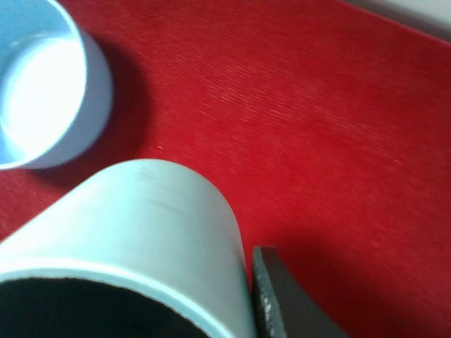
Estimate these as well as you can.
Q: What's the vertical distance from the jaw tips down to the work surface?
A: Approximately 0.16 meters
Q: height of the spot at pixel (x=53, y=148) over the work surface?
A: Approximately 0.05 meters
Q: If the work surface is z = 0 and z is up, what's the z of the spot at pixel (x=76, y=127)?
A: Approximately 0.05 meters
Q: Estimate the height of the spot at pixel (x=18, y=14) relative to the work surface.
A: Approximately 0.03 meters
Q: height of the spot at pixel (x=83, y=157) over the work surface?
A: Approximately 0.00 meters
